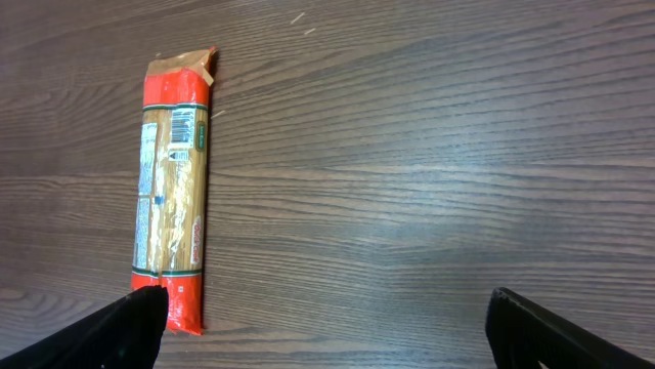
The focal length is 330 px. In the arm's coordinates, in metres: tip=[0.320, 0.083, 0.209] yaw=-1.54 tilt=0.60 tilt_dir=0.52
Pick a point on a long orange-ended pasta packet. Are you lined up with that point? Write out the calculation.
Long orange-ended pasta packet: at (167, 264)
Spot straight below the gripper: (398, 243)
Offset right in the image: about -0.237 m
Offset up in the image: about -0.029 m
Image right, in the arm's axes = (cos(yaw), sin(yaw)) = (cos(-1.54), sin(-1.54)) = (0.031, -1.000)
Image up, in the arm's axes = (-sin(yaw), cos(yaw)) = (1.000, 0.031)
Move = offset right * image right + offset up * image up = -0.237 * (0.031, -1.000) + (-0.029) * (1.000, 0.031) = (-0.036, 0.236) m
New position = tip + move = (0.320, 0.083) + (-0.036, 0.236) = (0.284, 0.319) m
Distance to move = sqrt((-0.036)^2 + 0.236^2) = 0.239 m
Lined up (within 0.02 m)? 0.239 >= 0.02, so no
